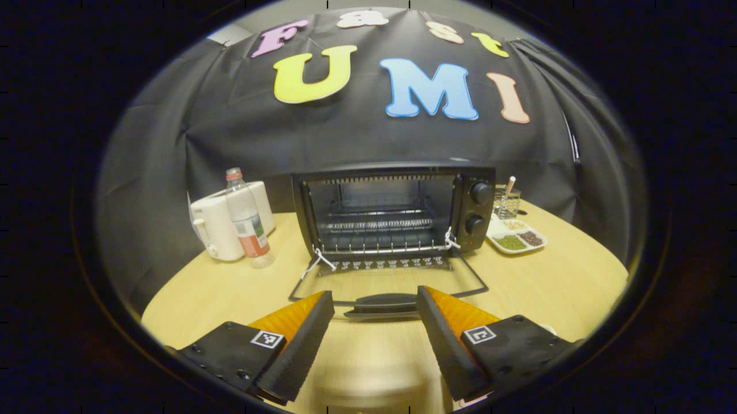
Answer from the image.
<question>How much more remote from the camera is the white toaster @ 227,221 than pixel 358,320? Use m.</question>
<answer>Around 0.118 m.</answer>
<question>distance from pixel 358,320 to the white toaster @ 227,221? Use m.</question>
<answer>Around 0.375 m.</answer>
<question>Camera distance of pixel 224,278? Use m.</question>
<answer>Around 0.312 m.</answer>
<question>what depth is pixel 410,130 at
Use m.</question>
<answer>Around 0.582 m.</answer>
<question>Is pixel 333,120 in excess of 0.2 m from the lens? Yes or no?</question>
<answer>Yes.</answer>
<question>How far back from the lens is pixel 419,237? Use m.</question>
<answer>Around 0.399 m.</answer>
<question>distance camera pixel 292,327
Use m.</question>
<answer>Around 0.082 m.</answer>
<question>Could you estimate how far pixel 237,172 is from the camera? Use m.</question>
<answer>Around 0.292 m.</answer>
